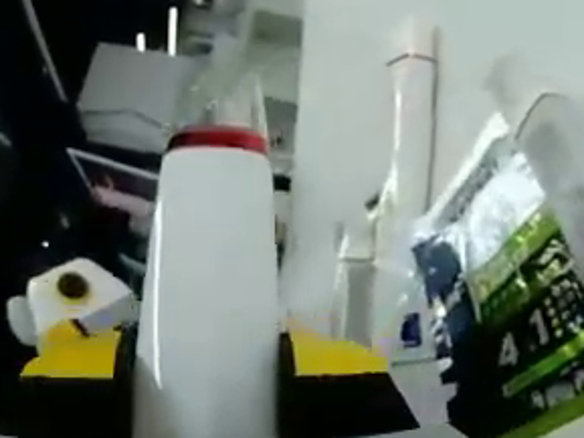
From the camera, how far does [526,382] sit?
6.45 inches

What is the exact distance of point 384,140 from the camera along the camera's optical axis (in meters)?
0.379

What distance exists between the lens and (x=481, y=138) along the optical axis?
0.758ft

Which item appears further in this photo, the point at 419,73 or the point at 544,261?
the point at 419,73

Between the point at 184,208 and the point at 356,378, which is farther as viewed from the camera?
the point at 184,208

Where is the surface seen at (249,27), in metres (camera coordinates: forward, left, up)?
(3.156, 0.301, 1.514)

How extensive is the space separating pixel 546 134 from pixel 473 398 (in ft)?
0.436

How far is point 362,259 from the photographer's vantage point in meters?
0.360

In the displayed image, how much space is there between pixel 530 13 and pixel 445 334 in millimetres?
182

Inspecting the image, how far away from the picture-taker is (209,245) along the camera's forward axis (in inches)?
4.32

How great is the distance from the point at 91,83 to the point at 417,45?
4728 mm

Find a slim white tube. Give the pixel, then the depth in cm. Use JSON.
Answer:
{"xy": [407, 138], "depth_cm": 29.2}

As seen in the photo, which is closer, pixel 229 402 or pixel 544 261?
pixel 229 402

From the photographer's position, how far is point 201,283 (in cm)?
10.4

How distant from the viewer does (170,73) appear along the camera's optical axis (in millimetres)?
4292

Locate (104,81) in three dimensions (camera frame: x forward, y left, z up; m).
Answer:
(4.225, 2.049, 1.497)

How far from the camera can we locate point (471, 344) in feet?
0.690

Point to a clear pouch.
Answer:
(473, 208)

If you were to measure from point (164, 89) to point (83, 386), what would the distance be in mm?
4566
